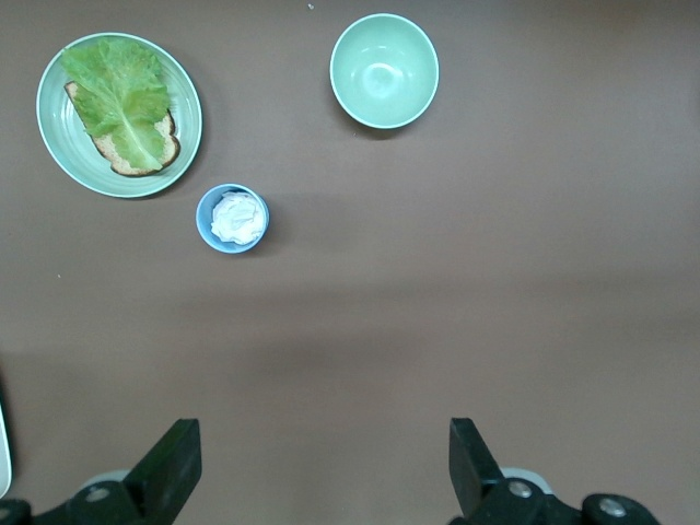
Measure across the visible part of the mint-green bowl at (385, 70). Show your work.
Physical size ~ 13.3 cm
Edges: (330, 71), (438, 71)
Apparent size = 438 - 330 = 108 px
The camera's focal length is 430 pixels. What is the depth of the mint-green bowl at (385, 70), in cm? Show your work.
Depth = focal length * physical size / apparent size = 430 * 13.3 / 108 = 53.0 cm
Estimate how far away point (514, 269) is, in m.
0.624
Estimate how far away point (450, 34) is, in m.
0.567
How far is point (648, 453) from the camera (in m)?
0.691
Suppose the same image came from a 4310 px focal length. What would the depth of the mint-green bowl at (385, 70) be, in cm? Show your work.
Depth = focal length * physical size / apparent size = 4310 * 13.3 / 108 = 530.8 cm
